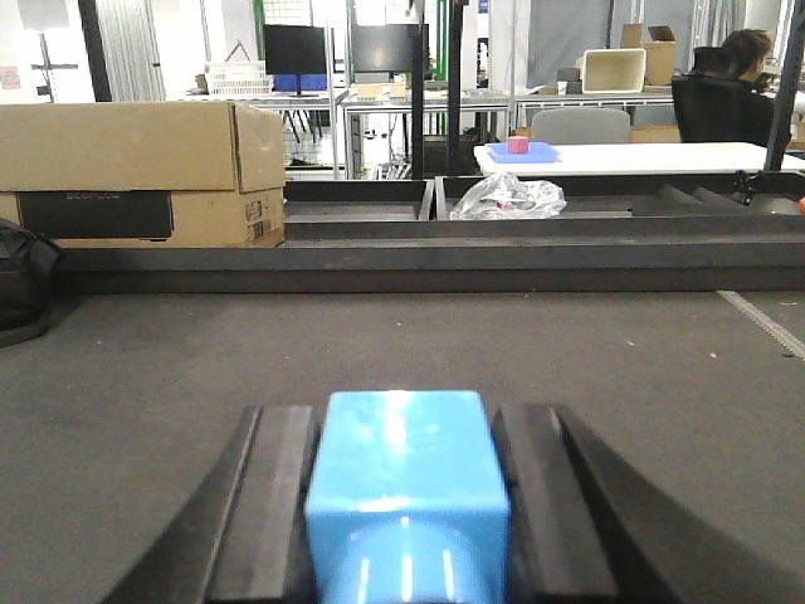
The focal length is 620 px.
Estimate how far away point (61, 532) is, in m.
0.51
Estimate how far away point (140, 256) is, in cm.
95.6
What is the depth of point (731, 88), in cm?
240.5
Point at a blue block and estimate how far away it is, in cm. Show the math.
Pixel: (406, 506)
Opposite edges: (307, 497), (506, 497)
Size in pixels = 506 - 307 = 199 px
True size ≈ 2.7 cm
Distance = focal length × true size / size in pixels = 620 × 2.7 / 199 = 8.4 cm
